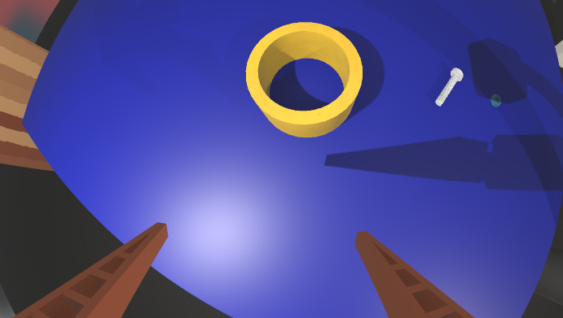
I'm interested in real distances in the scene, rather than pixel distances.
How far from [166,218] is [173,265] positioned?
0.06m

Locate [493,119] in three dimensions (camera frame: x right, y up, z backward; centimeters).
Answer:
(24.7, 4.0, -18.6)

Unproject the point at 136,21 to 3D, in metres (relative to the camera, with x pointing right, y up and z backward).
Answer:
(-0.240, 0.230, -0.283)

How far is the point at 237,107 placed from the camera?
23.3 centimetres

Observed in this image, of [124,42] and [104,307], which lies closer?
[104,307]

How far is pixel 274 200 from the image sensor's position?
0.709 ft

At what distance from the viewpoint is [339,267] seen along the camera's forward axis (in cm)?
19.9

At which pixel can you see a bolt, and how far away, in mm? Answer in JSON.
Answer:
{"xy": [447, 88], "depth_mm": 190}

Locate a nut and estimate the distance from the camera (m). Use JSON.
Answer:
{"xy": [497, 102], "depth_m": 0.185}

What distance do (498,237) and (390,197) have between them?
0.16 metres

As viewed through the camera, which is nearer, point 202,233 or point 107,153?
point 202,233

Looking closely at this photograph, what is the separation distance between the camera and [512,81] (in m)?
0.18

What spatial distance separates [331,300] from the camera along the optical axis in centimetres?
19.6

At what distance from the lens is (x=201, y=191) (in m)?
0.23

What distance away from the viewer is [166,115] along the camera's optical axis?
9.70 inches

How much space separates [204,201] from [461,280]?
29.6 centimetres

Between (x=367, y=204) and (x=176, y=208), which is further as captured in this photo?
(x=176, y=208)

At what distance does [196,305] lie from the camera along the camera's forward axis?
0.95 m

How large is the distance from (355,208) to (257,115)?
13.2 cm
